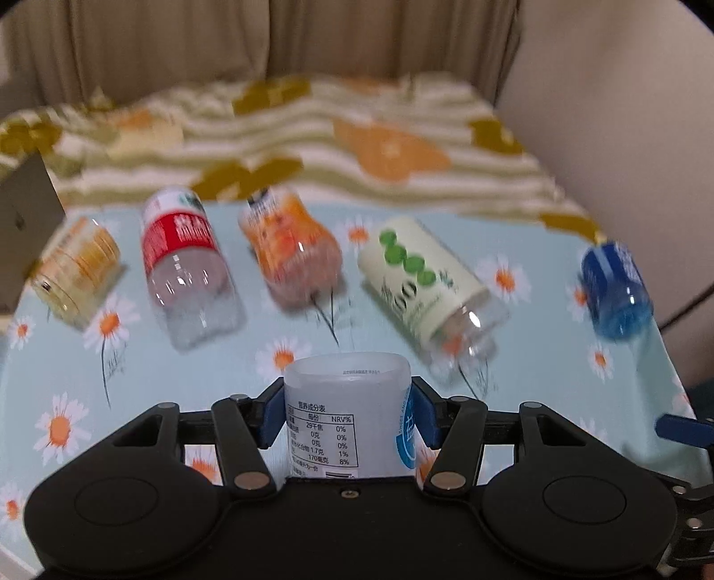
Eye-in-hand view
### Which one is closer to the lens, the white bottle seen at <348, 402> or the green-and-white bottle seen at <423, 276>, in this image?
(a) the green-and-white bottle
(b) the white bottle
b

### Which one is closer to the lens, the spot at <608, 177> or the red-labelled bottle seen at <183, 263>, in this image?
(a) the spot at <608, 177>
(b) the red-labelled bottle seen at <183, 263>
b

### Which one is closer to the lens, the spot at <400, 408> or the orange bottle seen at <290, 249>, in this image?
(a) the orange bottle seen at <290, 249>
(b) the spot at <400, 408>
b

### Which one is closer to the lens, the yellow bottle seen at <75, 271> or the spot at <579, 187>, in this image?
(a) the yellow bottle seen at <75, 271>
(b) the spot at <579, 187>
a

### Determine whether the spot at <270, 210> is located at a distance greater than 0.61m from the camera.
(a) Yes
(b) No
b

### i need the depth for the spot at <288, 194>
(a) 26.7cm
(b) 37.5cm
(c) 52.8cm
a

